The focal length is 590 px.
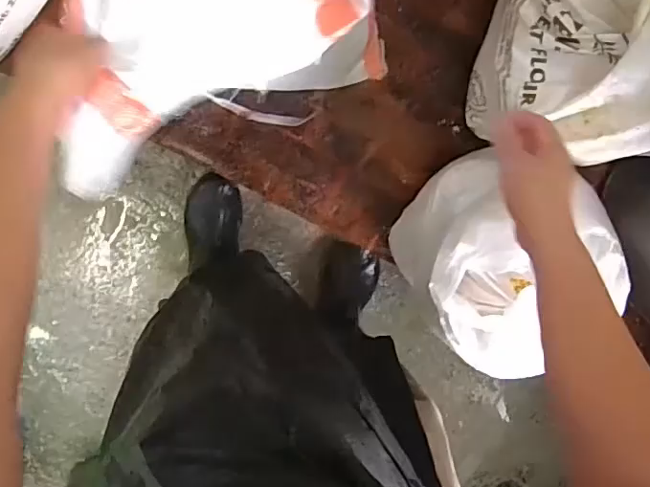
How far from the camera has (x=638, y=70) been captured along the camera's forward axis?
591mm

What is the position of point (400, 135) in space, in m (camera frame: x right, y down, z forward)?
(0.130, -0.183, 0.989)

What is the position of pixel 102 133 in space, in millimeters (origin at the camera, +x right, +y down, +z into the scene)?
(-200, -102, 501)

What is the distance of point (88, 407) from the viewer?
1272 millimetres

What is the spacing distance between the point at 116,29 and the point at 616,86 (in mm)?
550

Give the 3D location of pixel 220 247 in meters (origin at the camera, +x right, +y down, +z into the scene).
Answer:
(-0.191, 0.007, 1.070)

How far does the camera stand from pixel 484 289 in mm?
723

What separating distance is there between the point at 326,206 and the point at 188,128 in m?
0.27

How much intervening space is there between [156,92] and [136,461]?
0.37 m

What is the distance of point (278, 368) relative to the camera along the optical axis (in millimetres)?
599

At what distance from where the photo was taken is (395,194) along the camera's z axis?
101.4 cm

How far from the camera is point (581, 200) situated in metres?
0.73

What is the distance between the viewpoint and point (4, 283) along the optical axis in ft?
0.95

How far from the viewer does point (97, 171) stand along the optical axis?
508 mm

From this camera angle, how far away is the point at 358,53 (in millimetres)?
859

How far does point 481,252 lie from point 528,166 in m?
0.20
